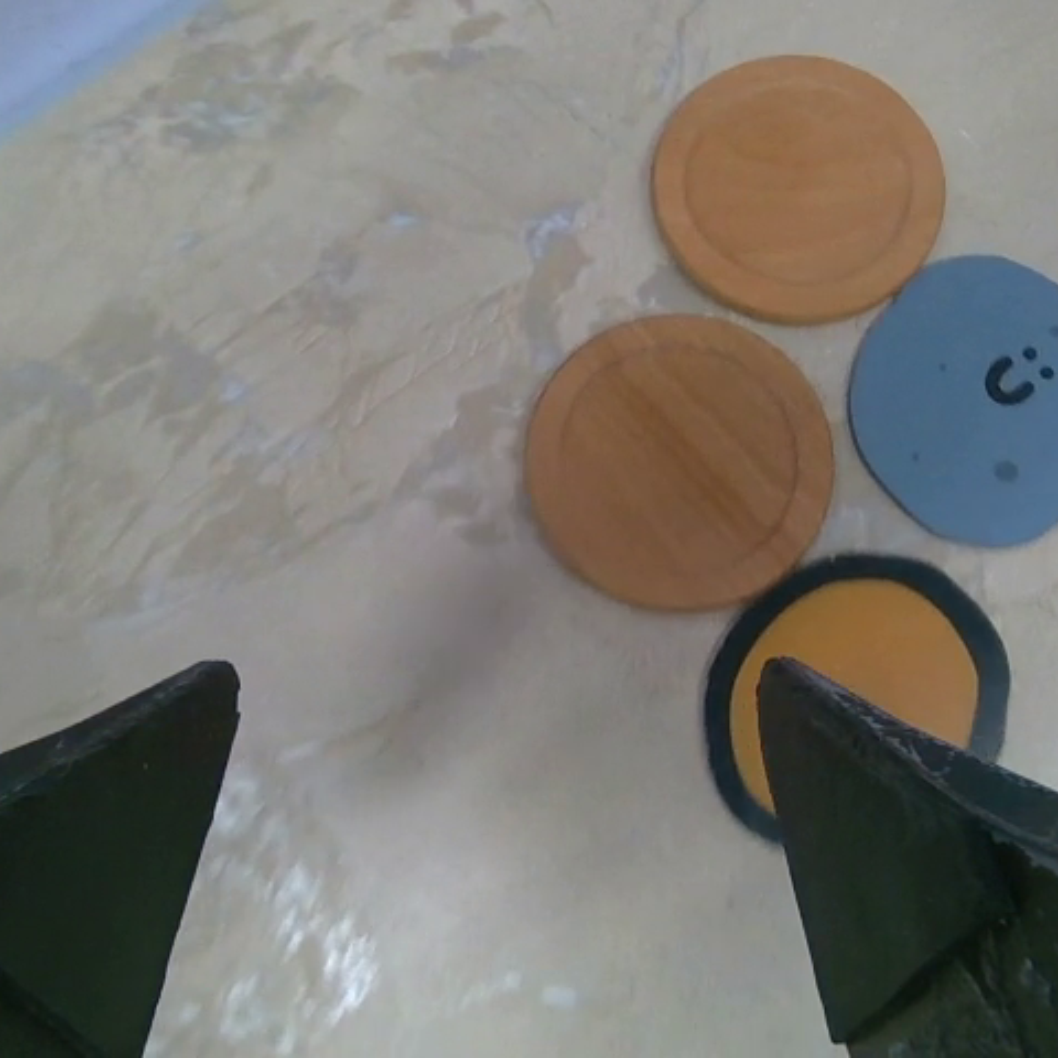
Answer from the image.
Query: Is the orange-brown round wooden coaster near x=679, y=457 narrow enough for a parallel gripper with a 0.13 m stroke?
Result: Yes.
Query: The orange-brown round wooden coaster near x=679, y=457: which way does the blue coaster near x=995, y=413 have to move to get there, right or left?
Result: Left.
